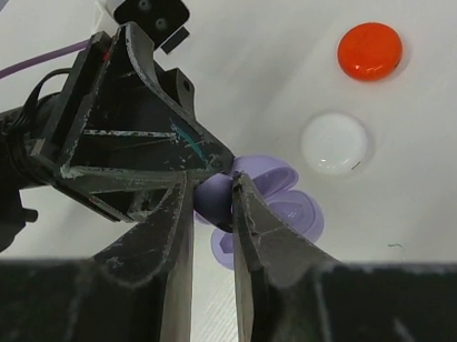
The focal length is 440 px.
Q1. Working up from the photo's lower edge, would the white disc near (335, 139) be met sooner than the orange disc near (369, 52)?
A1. yes

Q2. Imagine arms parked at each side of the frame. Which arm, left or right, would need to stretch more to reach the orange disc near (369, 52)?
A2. left

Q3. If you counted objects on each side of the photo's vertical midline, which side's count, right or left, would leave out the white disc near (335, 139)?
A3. left

